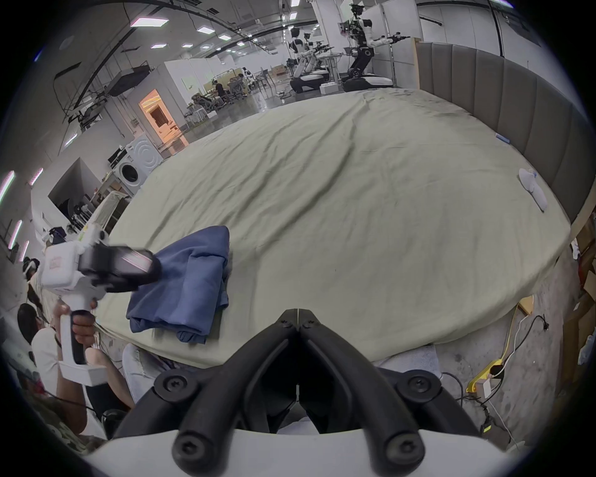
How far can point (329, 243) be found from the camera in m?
0.25

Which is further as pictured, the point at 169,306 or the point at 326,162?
the point at 326,162

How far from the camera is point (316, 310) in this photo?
0.20 metres

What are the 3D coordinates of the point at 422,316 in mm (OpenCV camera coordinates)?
(144, 91, 160)

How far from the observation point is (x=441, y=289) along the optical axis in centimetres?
16.8

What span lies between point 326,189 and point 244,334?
0.27 m

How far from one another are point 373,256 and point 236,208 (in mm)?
277

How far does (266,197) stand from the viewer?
13.68 inches

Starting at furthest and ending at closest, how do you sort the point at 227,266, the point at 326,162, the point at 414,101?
the point at 414,101, the point at 326,162, the point at 227,266

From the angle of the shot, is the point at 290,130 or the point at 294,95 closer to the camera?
the point at 290,130

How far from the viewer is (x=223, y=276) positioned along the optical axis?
0.866 ft

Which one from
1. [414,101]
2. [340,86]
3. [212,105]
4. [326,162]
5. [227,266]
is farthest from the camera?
[212,105]

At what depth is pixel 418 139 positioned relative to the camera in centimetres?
35.1

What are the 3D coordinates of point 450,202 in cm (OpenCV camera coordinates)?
(26.4, -6.2, 22.9)

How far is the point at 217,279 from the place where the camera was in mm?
229

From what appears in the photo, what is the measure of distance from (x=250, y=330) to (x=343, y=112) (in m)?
0.72

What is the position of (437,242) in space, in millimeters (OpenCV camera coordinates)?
(200, 5, 203)

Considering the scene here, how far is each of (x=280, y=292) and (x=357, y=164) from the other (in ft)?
0.96

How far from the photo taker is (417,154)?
31.6 cm

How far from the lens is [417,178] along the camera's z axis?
0.912 feet

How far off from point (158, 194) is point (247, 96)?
651.4 cm

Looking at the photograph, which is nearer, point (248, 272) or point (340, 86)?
point (248, 272)

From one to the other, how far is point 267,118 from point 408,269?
2.873ft
